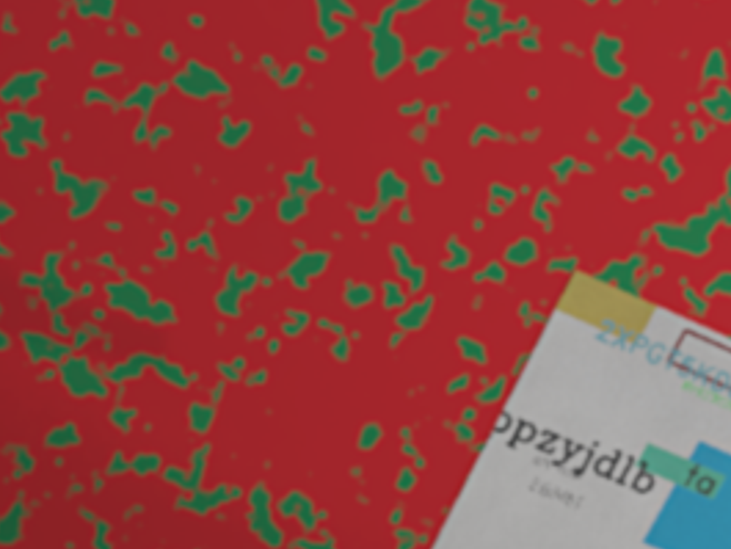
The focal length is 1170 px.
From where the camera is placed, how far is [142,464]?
239 mm

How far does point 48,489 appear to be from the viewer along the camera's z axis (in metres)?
0.238

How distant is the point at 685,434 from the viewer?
24.7 centimetres

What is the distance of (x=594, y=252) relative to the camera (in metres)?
0.239

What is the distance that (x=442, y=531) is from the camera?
24.7 cm
